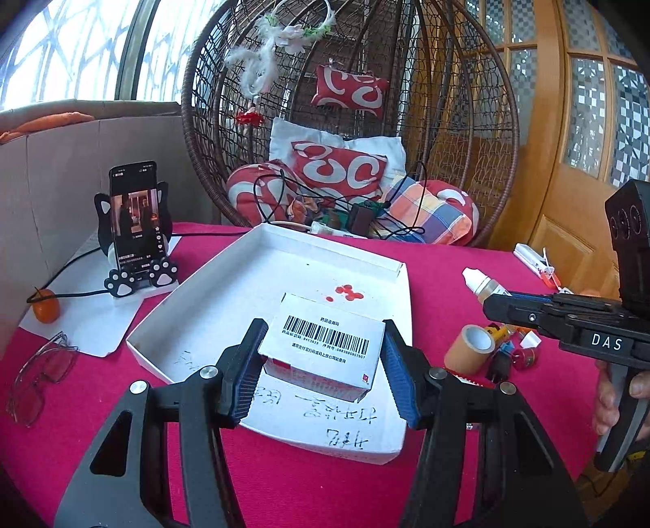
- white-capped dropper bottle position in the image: x=481, y=282
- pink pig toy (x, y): No pink pig toy in view
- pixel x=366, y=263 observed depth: 0.396 m
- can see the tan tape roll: Yes
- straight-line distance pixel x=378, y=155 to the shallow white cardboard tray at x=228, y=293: 0.864 m
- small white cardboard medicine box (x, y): x=325, y=349
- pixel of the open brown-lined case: Not in the image
